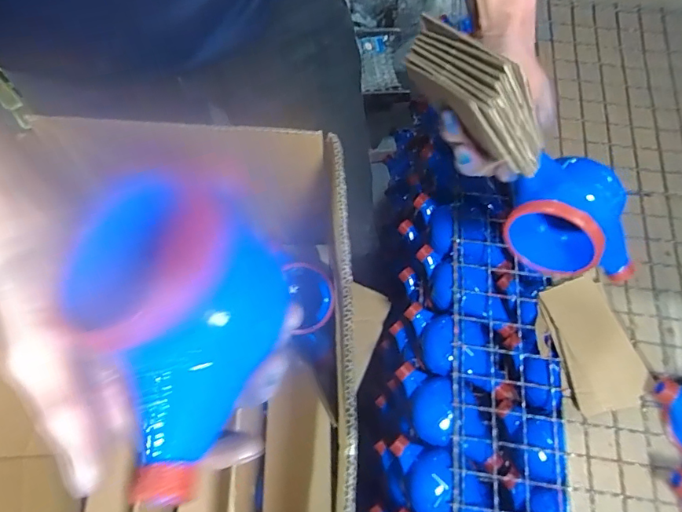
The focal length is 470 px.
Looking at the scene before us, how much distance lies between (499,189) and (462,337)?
224 mm

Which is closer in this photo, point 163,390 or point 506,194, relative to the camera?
point 163,390

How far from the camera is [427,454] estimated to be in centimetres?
55.2

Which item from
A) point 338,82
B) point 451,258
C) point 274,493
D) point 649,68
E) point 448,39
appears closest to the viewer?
point 448,39

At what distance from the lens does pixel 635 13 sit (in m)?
0.742

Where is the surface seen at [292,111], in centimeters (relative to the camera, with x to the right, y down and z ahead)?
(-5.5, -16.5, 53.2)

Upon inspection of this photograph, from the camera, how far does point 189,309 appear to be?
214mm

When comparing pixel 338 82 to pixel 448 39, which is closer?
pixel 448 39

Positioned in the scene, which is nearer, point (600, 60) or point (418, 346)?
point (418, 346)

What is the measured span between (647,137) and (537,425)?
17.37 inches

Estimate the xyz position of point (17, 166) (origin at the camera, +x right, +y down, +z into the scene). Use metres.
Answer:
(-0.177, -0.049, 0.256)

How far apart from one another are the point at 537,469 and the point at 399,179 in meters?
0.682

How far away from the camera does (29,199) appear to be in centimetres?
24.3

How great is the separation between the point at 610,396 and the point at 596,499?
11.0cm

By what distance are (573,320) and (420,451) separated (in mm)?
241

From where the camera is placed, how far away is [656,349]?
1.873 ft

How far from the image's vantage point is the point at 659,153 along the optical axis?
663 millimetres

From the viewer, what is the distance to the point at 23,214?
23.5cm

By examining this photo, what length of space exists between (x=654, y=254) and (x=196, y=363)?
0.626 metres

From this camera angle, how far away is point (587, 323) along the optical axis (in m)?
0.556

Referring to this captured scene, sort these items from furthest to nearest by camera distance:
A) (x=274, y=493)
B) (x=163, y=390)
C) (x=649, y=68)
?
(x=649, y=68), (x=274, y=493), (x=163, y=390)

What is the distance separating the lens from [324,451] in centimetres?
52.4

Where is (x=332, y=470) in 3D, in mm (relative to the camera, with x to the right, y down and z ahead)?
(-9, 239, 519)
